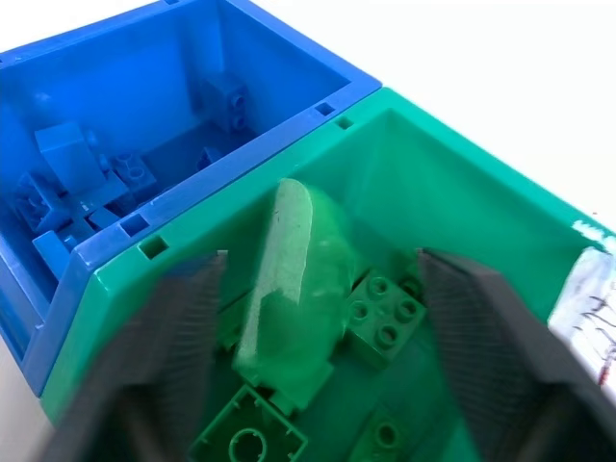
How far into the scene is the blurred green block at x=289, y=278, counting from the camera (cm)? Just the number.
11.4
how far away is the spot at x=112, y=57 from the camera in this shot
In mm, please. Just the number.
186
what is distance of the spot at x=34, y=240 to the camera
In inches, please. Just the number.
6.4
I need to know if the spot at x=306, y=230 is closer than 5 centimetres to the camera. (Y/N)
N
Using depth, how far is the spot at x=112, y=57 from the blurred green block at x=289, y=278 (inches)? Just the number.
5.9
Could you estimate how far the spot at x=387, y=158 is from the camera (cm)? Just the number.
17.4
